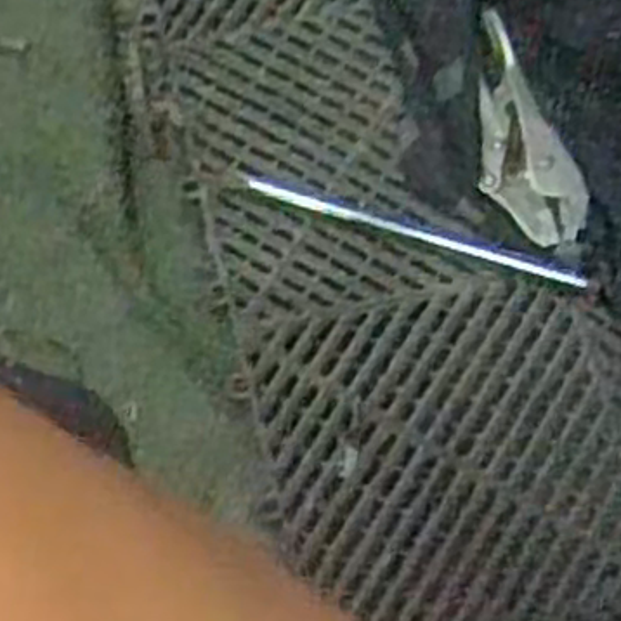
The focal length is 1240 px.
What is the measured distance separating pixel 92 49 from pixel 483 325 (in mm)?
295

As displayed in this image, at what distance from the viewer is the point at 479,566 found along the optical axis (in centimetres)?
68.3

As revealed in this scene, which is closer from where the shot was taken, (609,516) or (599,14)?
(609,516)

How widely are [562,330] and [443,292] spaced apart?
73 mm

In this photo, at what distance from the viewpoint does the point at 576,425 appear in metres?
0.715

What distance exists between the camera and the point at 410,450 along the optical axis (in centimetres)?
70.3

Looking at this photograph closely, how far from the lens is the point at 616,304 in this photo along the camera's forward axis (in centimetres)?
72.7

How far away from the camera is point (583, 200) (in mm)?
736

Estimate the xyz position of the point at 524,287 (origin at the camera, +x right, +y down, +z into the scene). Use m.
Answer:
(0.125, -0.013, 0.736)

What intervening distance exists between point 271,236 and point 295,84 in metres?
0.104

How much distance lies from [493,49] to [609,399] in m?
0.220

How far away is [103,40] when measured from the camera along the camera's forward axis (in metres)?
0.789

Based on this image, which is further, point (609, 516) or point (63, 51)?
point (63, 51)

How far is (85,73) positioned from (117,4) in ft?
0.169

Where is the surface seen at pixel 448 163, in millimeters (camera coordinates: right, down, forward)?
(81, -85, 749)

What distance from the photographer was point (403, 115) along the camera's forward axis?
76.3 centimetres

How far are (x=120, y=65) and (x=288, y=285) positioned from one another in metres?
0.177

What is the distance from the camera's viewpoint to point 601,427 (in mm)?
715

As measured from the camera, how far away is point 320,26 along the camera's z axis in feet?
2.611

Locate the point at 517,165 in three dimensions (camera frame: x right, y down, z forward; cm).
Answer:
(12.2, -8.4, 74.7)
